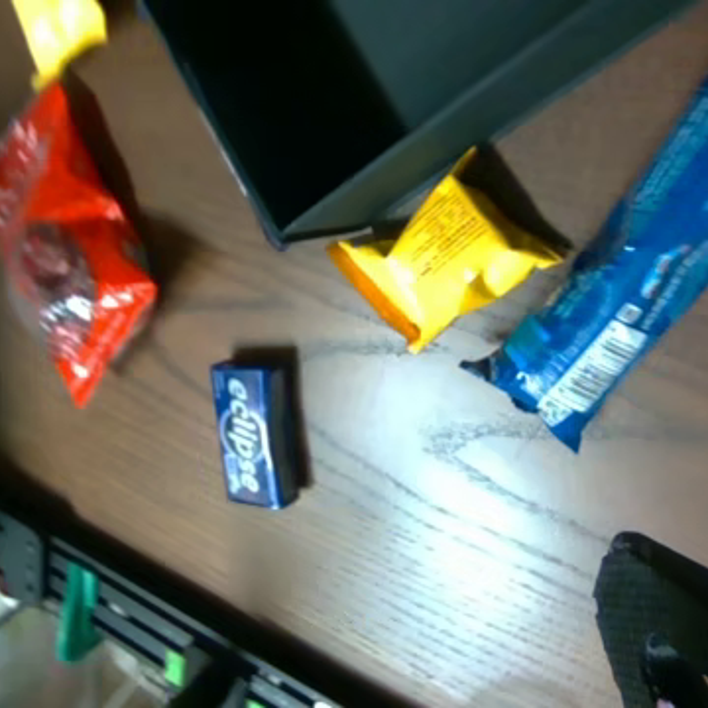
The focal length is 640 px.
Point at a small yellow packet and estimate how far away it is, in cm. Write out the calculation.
Location: (429, 276)
Opposite edges: (370, 304), (502, 215)
Apparent size = √((502 − 370)² + (304 − 215)²) = 159 px
Physical size ≈ 6.4 cm
Depth = focal length × physical size / apparent size = 640 × 6.4 / 159 = 25.8 cm
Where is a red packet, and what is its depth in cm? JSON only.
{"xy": [40, 199], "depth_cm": 35.6}
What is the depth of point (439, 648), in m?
0.332
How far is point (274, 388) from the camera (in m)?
0.327
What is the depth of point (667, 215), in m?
0.205
